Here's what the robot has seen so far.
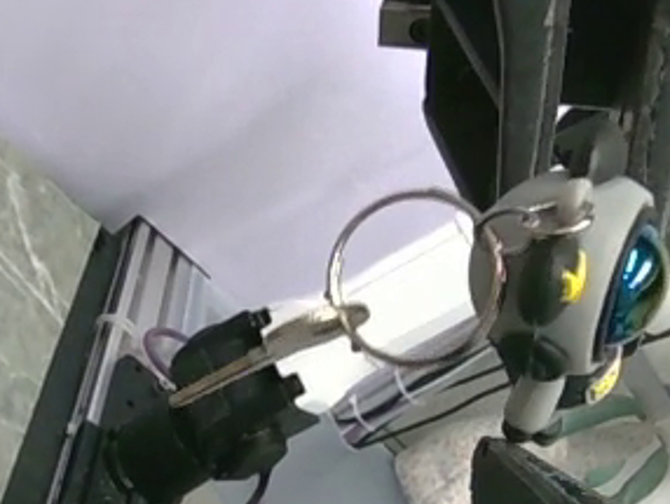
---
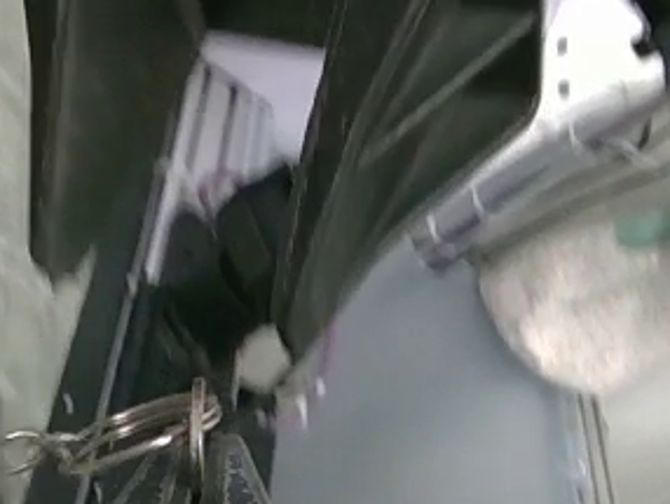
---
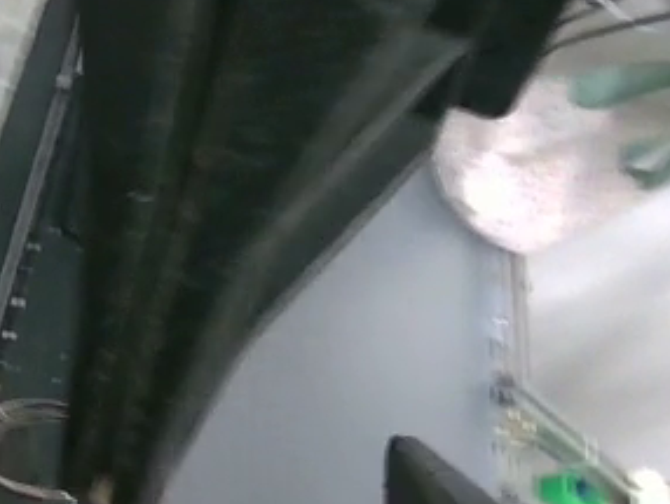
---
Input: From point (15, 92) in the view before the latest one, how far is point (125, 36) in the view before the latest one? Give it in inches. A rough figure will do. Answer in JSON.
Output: {"value_in": 19}
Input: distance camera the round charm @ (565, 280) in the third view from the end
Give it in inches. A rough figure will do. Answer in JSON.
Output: {"value_in": 4}
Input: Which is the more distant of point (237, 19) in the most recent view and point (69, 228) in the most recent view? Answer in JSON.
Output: {"value": "point (69, 228) in the most recent view"}
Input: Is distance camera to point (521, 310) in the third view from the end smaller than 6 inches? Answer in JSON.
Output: {"value": true}
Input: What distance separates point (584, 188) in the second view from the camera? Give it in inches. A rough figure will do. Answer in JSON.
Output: {"value_in": 34}
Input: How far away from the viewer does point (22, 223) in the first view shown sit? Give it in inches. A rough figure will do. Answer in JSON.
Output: {"value_in": 27}
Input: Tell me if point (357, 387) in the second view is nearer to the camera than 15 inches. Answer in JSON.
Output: {"value": false}
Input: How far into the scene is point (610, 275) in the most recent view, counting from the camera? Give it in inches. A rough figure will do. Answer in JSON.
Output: {"value_in": 52}
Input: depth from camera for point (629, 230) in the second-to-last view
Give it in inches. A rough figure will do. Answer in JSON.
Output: {"value_in": 35}
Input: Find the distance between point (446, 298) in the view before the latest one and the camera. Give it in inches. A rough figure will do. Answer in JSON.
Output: {"value_in": 36}
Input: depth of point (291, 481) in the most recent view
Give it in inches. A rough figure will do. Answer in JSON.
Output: {"value_in": 24}
